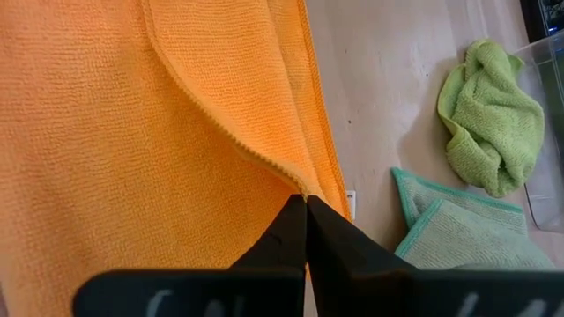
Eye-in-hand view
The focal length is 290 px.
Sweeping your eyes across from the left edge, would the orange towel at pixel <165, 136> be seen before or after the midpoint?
before
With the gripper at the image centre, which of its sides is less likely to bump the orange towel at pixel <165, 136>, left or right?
right
